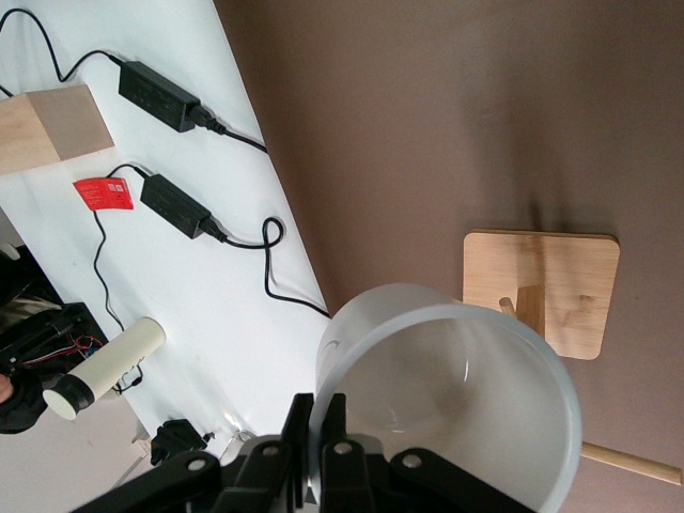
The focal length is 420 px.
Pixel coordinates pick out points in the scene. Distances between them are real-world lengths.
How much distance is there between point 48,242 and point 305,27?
711mm

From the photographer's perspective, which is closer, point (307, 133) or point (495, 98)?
point (495, 98)

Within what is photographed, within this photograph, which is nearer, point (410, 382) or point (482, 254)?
point (410, 382)

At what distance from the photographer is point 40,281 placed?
3.145 ft

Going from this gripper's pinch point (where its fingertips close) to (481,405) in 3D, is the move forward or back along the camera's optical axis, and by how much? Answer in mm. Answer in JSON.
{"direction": "forward", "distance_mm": 43}

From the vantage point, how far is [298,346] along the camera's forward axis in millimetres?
693

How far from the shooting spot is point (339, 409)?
0.146 meters

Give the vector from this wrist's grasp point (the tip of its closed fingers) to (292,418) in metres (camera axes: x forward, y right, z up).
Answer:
(-0.025, -0.008, 0.009)

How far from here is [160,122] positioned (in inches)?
22.92

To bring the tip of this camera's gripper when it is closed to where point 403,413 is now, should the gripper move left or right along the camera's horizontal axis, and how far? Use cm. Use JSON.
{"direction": "right", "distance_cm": 4.3}

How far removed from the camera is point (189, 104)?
52.7 centimetres

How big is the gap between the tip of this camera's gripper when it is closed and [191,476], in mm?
67

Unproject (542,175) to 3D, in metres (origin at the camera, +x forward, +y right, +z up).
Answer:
(0.428, 0.204, 0.089)

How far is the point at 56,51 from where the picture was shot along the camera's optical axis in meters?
0.592

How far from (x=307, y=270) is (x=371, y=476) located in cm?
50.4

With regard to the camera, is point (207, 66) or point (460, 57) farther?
point (207, 66)

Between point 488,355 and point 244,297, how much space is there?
1.768 ft

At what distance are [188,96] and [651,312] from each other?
1.991ft

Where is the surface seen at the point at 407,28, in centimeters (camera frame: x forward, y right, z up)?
(41.2, 6.2, 23.3)

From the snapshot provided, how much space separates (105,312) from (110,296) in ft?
0.197

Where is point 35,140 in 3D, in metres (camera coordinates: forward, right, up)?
(0.551, -0.416, 0.162)

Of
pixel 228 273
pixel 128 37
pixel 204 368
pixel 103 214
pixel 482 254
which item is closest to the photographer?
pixel 482 254

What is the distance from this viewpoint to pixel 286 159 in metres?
0.535

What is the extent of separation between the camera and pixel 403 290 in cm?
17.4

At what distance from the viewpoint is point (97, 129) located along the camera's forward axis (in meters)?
0.610

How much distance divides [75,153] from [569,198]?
63.9 centimetres

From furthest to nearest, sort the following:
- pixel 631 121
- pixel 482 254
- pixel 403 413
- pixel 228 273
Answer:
pixel 228 273 > pixel 482 254 > pixel 631 121 > pixel 403 413
